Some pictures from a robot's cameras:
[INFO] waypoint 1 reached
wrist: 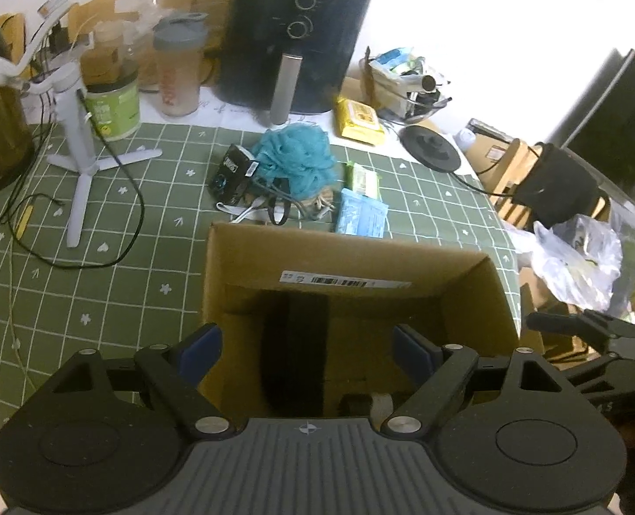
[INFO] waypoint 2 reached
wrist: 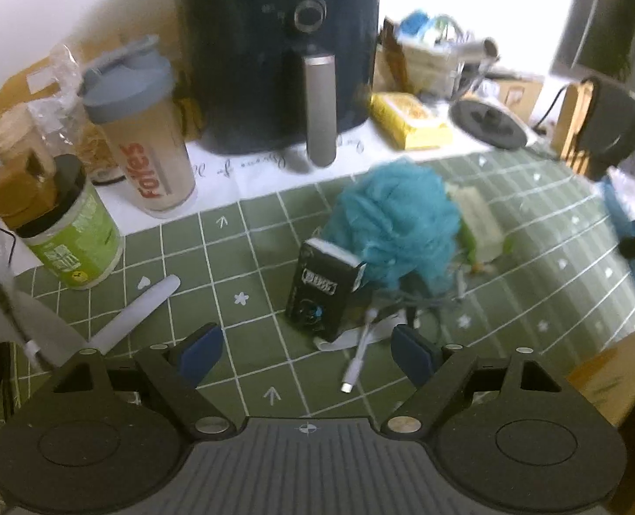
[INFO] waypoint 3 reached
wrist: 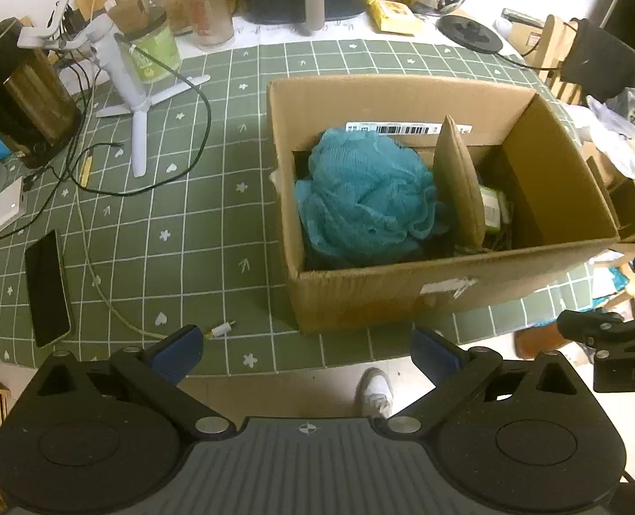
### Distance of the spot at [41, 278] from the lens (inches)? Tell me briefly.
Close to 12.8 in.

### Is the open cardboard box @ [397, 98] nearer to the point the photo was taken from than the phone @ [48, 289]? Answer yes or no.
Yes.

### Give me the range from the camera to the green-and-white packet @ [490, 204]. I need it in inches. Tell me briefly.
The camera is 12.9 in from the green-and-white packet @ [490, 204].

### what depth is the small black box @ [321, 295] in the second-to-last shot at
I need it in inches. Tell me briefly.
I'd estimate 10.0 in.

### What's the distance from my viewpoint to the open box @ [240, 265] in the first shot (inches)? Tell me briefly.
Its depth is about 10.6 in.

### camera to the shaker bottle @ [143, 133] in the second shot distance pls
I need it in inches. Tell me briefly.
It's 10.0 in away.

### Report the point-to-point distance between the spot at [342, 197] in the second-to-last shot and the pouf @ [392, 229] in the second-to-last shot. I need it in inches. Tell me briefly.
Just about 2.2 in.

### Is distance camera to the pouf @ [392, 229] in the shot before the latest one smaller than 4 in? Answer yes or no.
No.

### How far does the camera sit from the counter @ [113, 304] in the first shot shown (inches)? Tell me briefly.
It's roughly 12.9 in from the lens.

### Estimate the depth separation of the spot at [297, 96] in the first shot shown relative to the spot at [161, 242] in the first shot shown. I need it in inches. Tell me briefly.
7.0 in farther.

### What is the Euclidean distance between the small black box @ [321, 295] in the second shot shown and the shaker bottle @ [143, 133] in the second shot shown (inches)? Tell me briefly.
approx 8.6 in

